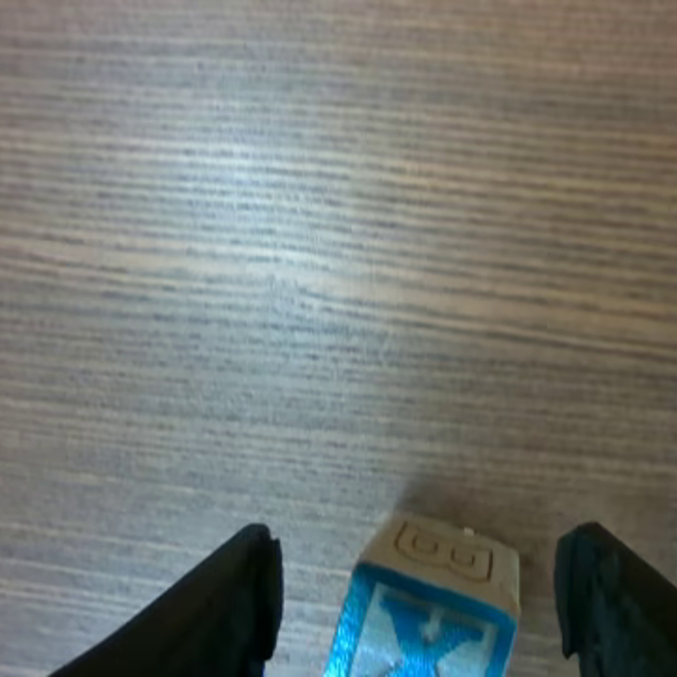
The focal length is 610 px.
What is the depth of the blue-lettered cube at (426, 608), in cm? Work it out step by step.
True size ≈ 2.9 cm
Edges: (348, 590), (515, 629)
Size in the image = √((515 - 348)² + (629 - 590)²) = 171 px
Depth = focal length × true size / size in the image = 610 × 2.9 / 171 = 10.3 cm
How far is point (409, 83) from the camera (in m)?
0.13
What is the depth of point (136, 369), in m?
0.14
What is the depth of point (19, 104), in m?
0.15
